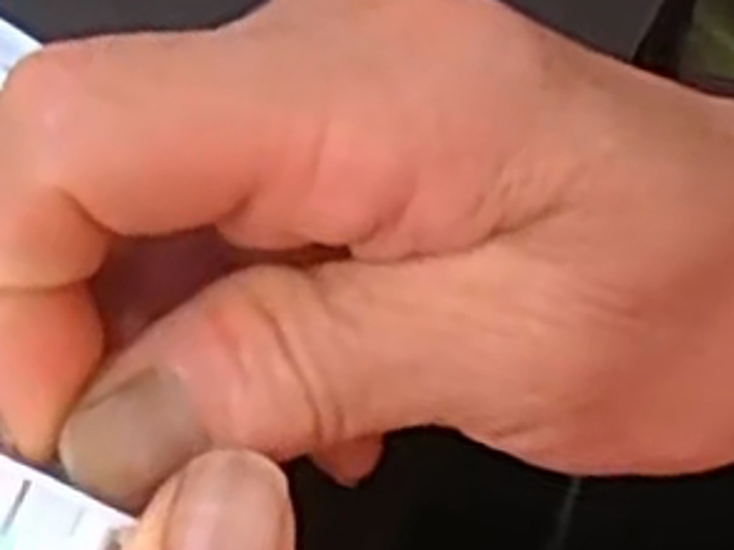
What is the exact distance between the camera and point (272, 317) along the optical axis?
0.20 metres

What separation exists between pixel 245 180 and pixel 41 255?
2.6 centimetres

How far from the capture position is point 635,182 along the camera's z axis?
0.630ft

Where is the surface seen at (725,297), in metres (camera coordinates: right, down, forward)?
(0.043, 0.003, 0.201)

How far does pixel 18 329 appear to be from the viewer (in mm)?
196

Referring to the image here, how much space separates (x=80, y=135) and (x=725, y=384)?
0.285 feet

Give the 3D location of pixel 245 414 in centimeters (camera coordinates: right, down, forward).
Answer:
(-1.5, 1.7, 20.6)

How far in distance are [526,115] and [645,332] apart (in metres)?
0.03

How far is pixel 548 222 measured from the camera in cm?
19.0

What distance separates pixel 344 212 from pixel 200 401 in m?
0.03

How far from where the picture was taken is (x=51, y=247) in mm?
191

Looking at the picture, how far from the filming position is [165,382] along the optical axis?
0.679 feet

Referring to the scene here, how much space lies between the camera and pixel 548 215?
0.19 metres

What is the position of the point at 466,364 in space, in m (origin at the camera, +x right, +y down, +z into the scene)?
(0.012, 0.011, 0.197)

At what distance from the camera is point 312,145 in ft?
0.62

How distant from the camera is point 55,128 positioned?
0.18m
